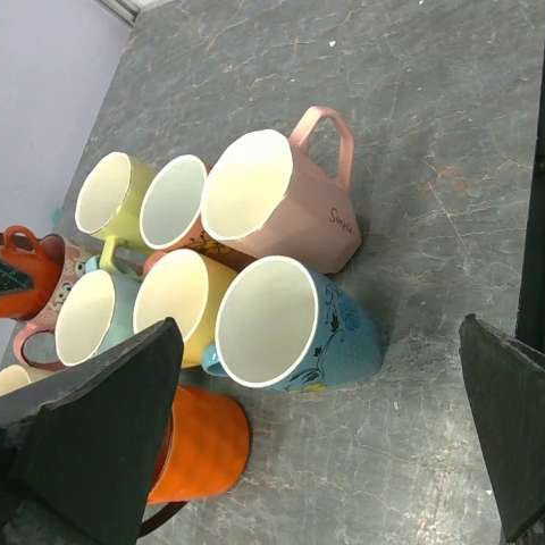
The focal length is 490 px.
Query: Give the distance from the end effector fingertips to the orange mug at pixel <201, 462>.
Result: Estimated at 26 cm.
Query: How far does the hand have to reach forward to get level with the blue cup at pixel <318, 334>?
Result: Roughly 6 cm.
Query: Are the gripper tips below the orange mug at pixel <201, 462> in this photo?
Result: No.
